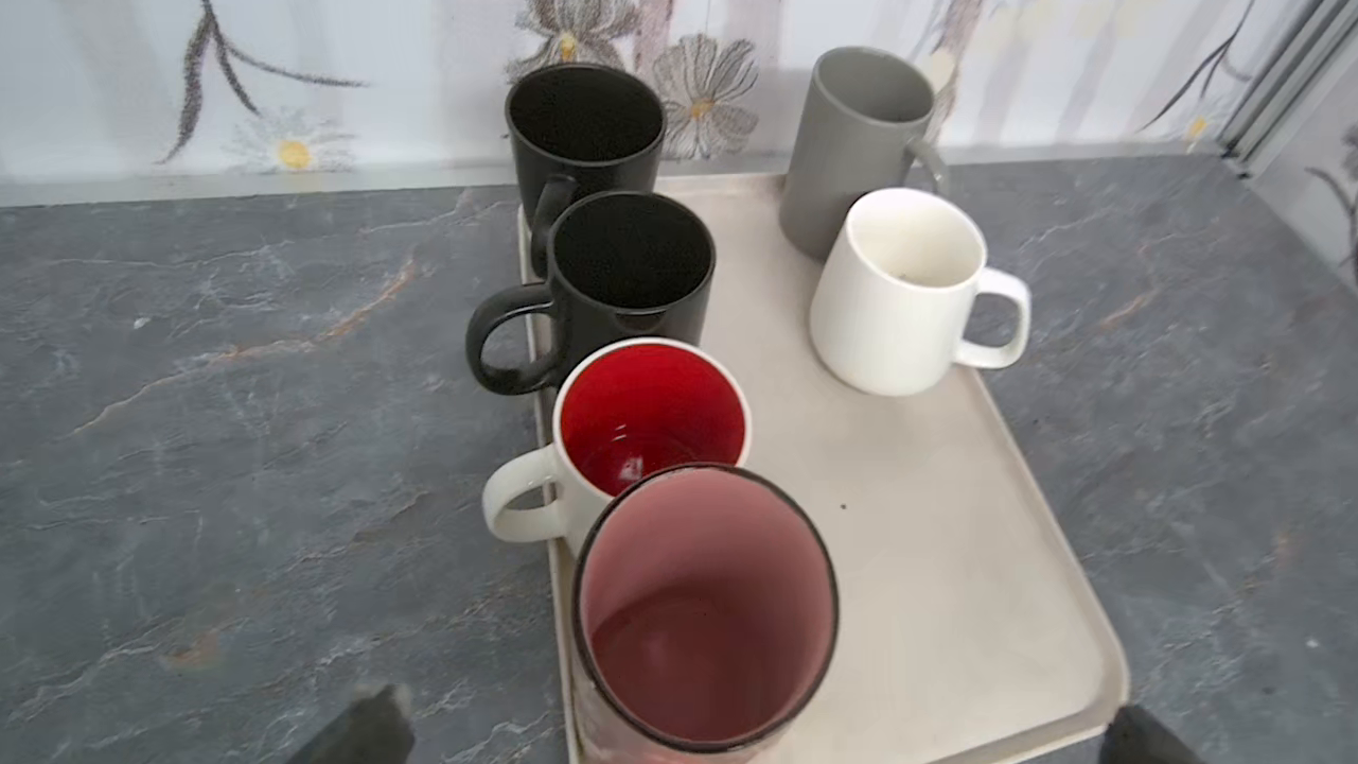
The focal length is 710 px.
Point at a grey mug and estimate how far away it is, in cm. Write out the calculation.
Location: (844, 120)
Edges: (795, 140), (948, 180)
Size in the image = sqrt((948 - 795)**2 + (180 - 140)**2) = 158 px
Actual size ~ 9.9 cm
Depth = focal length * actual size / size in the image = 710 * 9.9 / 158 = 44.5 cm
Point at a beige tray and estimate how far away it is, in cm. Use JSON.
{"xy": [977, 673], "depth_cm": 34.7}
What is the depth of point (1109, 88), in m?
0.680
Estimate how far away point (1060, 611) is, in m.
0.375
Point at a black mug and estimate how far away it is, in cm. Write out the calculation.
Location: (632, 248)
Edges: (469, 323), (713, 248)
Size in the image = sqrt((713 - 469)**2 + (323 - 248)**2) = 255 px
Actual size ~ 12.2 cm
Depth = focal length * actual size / size in the image = 710 * 12.2 / 255 = 34.0 cm
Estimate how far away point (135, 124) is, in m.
0.447
